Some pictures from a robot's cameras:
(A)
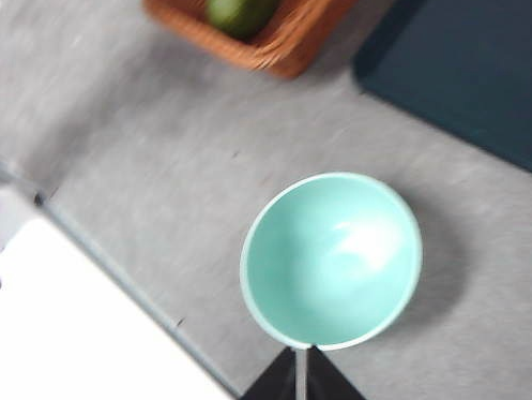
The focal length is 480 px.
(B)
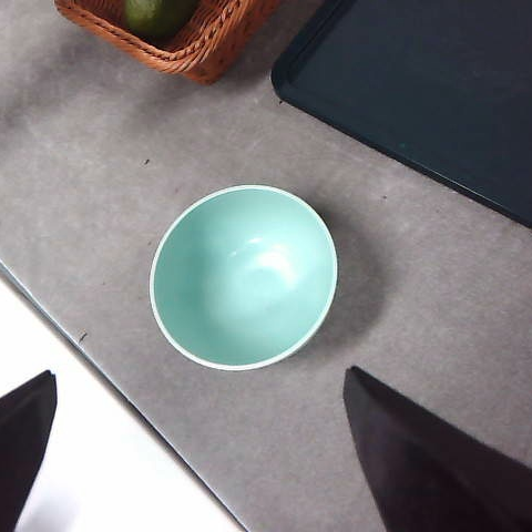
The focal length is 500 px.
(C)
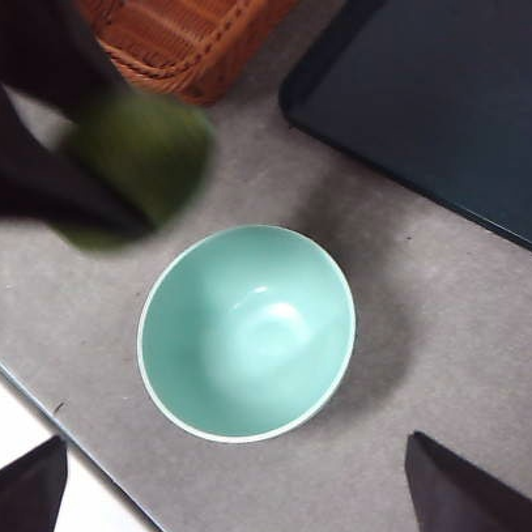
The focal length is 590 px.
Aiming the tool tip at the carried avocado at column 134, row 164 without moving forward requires 1 inch left and 2 inches up.
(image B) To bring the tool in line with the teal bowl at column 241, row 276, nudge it right.
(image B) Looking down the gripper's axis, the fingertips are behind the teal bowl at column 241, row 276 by 9 inches.
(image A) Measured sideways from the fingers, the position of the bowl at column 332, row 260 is 1 inch right.
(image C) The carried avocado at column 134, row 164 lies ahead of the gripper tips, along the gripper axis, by 4 inches.
